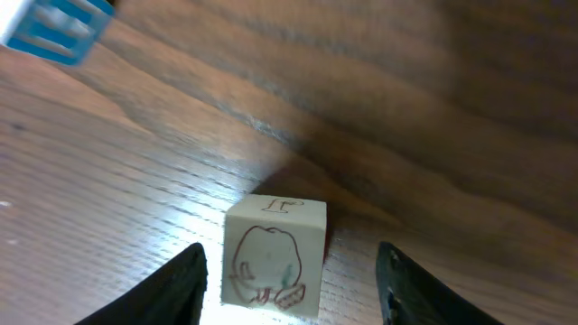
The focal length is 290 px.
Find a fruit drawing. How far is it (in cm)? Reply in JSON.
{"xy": [265, 272], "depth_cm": 8.5}
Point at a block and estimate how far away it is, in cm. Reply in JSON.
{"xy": [275, 225], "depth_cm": 8.4}
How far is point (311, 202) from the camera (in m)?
0.109
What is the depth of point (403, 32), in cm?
10.3
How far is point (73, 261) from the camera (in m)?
0.129
